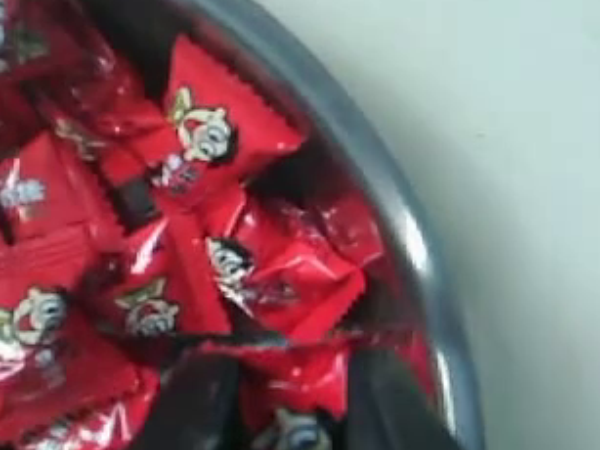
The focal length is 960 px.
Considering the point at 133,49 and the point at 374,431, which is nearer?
the point at 374,431

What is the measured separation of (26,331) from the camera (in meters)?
0.176

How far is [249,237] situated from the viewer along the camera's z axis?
0.193 m

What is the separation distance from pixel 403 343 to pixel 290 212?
3.6cm

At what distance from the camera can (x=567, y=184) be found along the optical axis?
0.714 ft

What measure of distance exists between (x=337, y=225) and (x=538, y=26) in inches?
2.51

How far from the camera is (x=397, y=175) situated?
0.581ft

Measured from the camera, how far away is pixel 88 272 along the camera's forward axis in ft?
0.636

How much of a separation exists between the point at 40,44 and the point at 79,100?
17 mm

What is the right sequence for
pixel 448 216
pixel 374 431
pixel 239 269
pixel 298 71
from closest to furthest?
1. pixel 374 431
2. pixel 298 71
3. pixel 239 269
4. pixel 448 216

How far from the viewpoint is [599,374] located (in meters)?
0.225

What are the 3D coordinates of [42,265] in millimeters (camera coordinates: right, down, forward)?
(-49, 8, 183)

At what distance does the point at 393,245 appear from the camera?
18.0 centimetres

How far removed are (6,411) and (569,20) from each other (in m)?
0.144

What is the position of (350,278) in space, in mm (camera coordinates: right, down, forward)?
(10, 11, 196)

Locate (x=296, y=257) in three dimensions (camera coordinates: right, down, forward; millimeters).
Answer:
(-1, 7, 196)

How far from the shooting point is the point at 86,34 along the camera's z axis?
18.2 centimetres

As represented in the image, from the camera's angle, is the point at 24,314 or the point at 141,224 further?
the point at 141,224

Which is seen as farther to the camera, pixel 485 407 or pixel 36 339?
pixel 485 407

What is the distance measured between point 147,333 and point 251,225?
32 mm

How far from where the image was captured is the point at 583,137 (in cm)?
21.6

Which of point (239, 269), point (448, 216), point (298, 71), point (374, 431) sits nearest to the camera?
point (374, 431)

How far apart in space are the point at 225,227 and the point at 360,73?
48mm
